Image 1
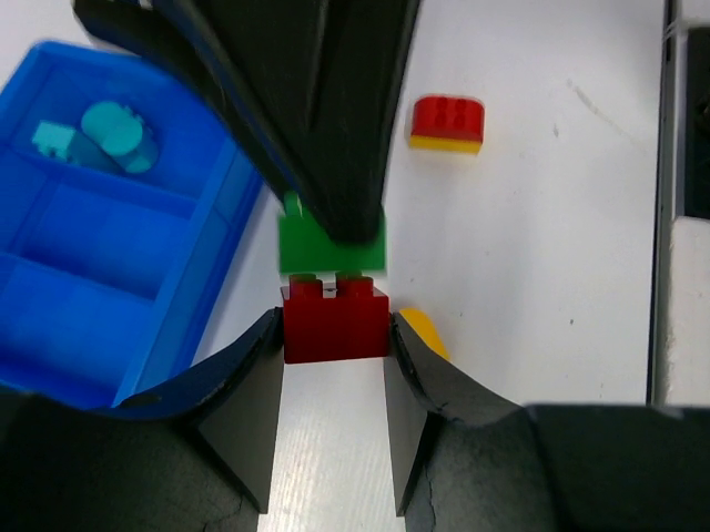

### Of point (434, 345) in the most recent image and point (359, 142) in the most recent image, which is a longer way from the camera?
Point (434, 345) in the most recent image

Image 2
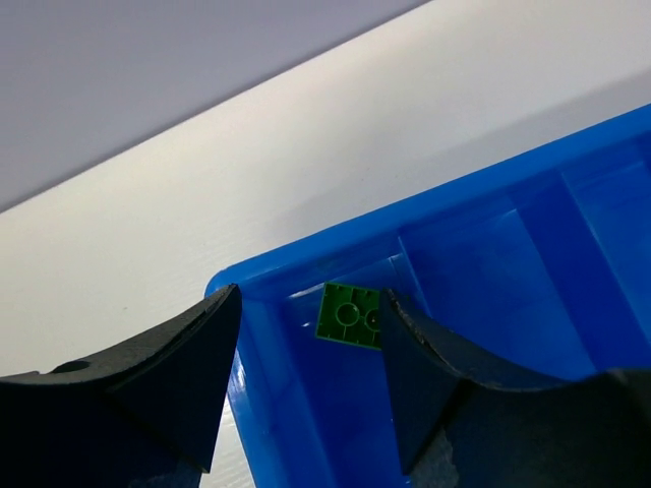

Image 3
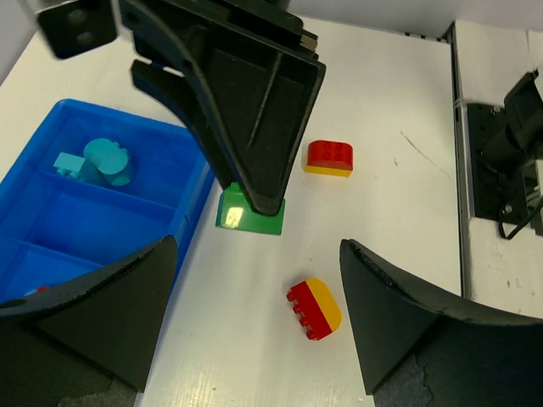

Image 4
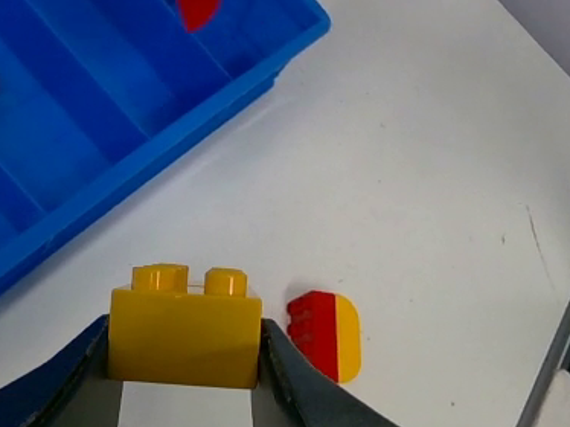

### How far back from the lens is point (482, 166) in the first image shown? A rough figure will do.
391 millimeters

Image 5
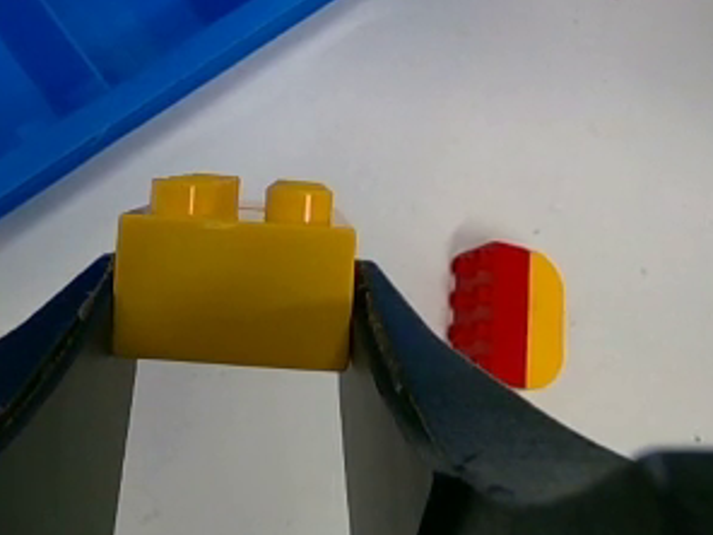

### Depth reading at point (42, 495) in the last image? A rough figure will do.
87 millimeters

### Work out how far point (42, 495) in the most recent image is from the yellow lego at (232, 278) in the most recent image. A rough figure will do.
42 millimeters

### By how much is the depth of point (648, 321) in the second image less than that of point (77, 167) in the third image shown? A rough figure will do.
156 millimeters

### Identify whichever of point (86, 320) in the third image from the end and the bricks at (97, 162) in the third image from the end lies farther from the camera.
The bricks at (97, 162) in the third image from the end

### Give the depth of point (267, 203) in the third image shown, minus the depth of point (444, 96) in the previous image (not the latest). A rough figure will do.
-458 millimeters

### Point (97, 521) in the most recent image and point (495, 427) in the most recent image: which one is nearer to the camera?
Point (495, 427) in the most recent image

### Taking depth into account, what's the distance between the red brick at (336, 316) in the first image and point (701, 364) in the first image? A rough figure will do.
350 millimeters

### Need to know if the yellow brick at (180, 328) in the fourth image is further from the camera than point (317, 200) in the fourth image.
No

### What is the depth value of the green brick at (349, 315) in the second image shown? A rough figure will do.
220 millimeters

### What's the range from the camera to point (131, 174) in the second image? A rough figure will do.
285 millimeters

